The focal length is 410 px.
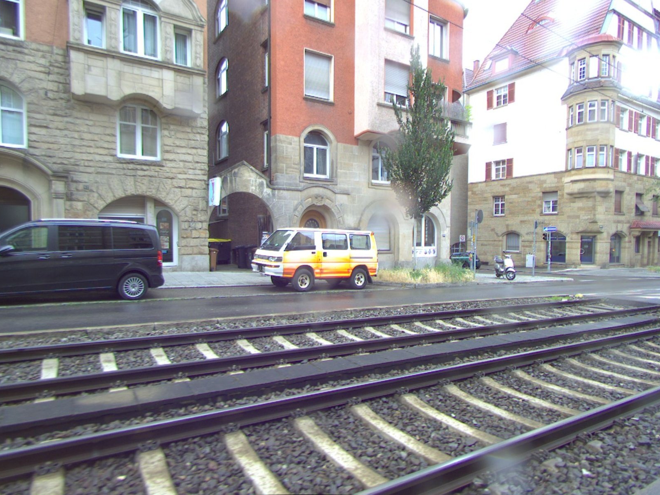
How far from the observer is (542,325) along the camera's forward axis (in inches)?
313

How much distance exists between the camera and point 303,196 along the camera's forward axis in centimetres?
1798

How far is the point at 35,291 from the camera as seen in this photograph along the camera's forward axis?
885cm

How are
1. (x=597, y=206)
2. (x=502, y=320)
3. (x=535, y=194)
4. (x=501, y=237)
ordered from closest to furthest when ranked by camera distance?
(x=502, y=320), (x=597, y=206), (x=535, y=194), (x=501, y=237)

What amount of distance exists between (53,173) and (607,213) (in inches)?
1477

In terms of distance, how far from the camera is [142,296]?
32.7 feet

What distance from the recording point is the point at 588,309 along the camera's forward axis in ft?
37.3

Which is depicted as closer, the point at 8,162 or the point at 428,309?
the point at 428,309

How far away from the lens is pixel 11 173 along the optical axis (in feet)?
39.7

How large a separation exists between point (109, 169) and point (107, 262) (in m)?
5.49

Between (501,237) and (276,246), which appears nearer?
(276,246)

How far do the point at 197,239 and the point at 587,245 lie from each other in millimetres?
39569

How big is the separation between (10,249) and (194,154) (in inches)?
305

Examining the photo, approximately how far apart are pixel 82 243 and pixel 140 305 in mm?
1935

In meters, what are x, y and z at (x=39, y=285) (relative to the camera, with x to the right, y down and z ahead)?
(-6.52, 0.81, 8.79)

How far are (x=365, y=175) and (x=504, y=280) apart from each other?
7788mm

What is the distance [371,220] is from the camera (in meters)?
20.8

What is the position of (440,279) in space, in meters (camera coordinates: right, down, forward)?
(4.27, 1.21, 16.04)

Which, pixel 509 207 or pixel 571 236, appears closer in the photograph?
pixel 571 236

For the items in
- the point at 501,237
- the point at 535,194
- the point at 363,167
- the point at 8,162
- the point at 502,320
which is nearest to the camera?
the point at 502,320

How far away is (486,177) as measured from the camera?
3973cm

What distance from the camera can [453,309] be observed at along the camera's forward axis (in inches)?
376

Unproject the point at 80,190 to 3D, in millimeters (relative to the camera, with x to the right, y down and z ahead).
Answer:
(-8341, -1838, 13150)
